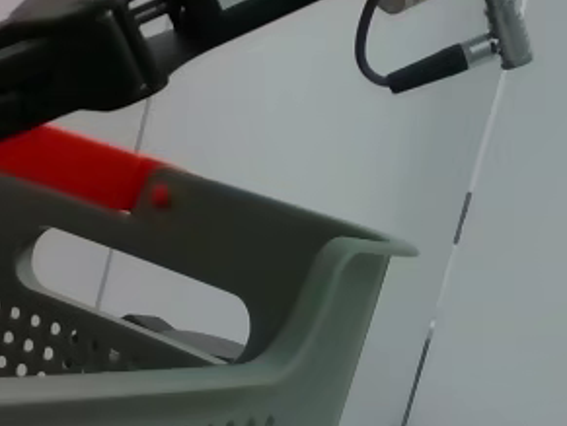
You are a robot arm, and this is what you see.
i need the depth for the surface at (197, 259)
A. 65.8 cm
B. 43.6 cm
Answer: B
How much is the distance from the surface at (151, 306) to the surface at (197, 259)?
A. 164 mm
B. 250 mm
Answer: B
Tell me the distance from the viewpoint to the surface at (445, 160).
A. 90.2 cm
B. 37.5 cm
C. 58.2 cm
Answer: A
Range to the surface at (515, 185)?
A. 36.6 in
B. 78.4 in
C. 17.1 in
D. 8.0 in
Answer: A
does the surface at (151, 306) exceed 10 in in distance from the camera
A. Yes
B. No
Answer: A
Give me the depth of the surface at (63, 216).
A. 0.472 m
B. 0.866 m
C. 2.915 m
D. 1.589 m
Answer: A
